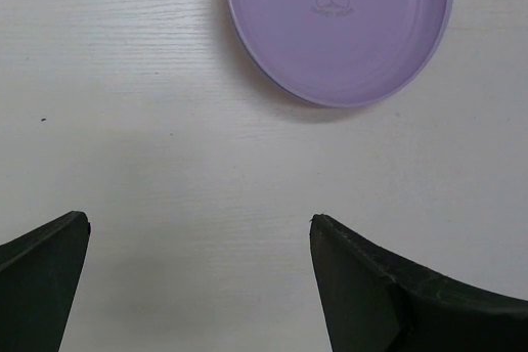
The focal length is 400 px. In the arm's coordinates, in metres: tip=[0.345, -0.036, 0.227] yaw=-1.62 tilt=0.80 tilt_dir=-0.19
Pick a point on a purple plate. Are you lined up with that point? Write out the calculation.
Purple plate: pixel (340, 10)
Where the gripper would land if lowered vertically: (174, 173)
Gap right in the picture ≈ 0.148 m
Gap up in the picture ≈ 0.144 m
Picture right, in the arm's axes = (cos(yaw), sin(yaw)) = (cos(-1.62), sin(-1.62)) = (-0.049, -0.999)
Picture up, in the arm's axes = (-sin(yaw), cos(yaw)) = (0.999, -0.049)
Move = gap right × picture right + gap up × picture up = 0.148 × (-0.049, -0.999) + 0.144 × (0.999, -0.049) = (0.137, -0.155) m
New position = tip + move = (0.345, -0.036) + (0.137, -0.155) = (0.482, -0.191) m
Length of the move = √(0.137² + (-0.155)²) = 0.207 m
Lined up (within 0.02 m)? 0.207 ≥ 0.02, so no
